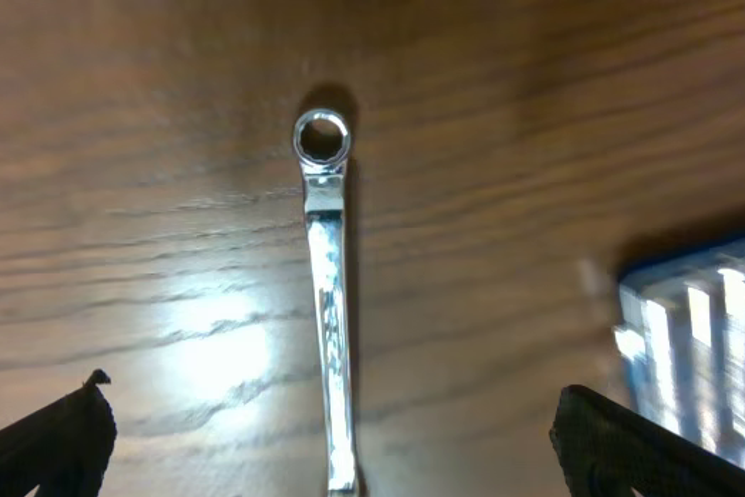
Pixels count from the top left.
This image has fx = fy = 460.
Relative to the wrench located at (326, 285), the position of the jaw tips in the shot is lower.
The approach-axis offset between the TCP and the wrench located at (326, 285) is 5.2 cm.
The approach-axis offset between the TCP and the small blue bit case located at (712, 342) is 4.6 cm.
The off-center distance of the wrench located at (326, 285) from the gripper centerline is 0.1 cm to the left.
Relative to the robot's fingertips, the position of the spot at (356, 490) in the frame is lower.
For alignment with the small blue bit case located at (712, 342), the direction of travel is right.
